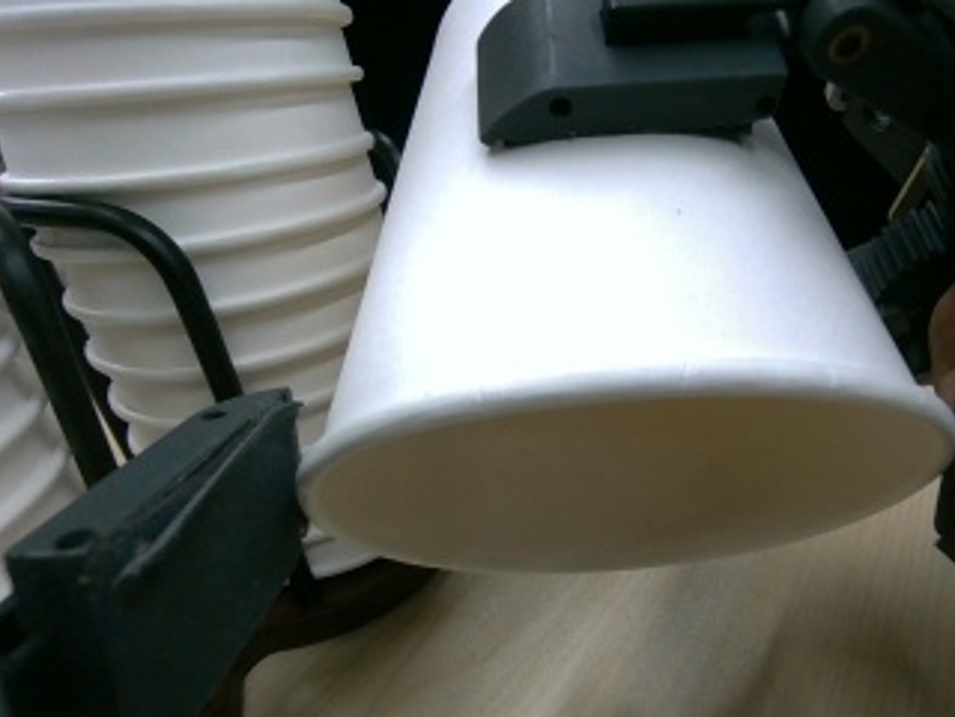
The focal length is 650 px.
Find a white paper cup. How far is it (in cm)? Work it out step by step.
Pixel: (147, 132)
Edge pixels: (165, 84), (171, 177)
Apparent size = sqrt((171 - 165)^2 + (177 - 84)^2) = 93 px
Physical size ≈ 1.8 cm
Distance from the camera = focal length * physical size / apparent size = 650 * 1.8 / 93 = 12.6 cm
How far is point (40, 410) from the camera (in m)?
0.124
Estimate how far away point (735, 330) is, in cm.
6.1
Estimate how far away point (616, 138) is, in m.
0.077
